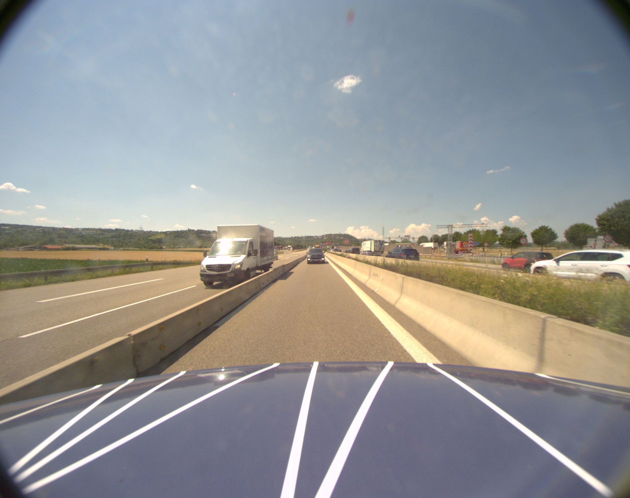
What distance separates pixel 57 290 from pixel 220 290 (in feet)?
28.3

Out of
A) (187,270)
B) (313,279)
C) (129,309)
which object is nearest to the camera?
(129,309)

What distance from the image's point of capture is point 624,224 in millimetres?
38040

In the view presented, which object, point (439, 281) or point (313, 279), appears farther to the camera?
point (313, 279)

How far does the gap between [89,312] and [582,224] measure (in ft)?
349

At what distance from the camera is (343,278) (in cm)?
1233

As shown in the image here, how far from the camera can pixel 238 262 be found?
32.3 ft

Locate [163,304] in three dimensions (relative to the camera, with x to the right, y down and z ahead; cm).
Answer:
(-510, 176, 738)

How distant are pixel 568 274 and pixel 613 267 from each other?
1.48 metres

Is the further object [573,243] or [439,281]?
[573,243]

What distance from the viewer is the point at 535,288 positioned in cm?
407

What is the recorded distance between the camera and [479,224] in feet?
139

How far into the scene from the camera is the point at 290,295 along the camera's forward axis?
8.25 m

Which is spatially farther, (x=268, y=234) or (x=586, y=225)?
(x=586, y=225)

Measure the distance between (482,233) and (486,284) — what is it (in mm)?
88147

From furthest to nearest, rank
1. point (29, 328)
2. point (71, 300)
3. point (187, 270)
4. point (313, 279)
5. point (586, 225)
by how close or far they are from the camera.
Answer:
point (586, 225), point (187, 270), point (313, 279), point (71, 300), point (29, 328)

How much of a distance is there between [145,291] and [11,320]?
3916 mm

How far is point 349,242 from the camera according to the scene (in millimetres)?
32055

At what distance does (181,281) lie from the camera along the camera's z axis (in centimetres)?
1297

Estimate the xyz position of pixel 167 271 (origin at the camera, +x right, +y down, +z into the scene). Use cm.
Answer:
(-1381, 181, 2048)

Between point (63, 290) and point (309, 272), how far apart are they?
13033 mm

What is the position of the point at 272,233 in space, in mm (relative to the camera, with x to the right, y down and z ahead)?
(-3056, -1263, 15516)

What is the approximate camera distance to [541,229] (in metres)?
79.1
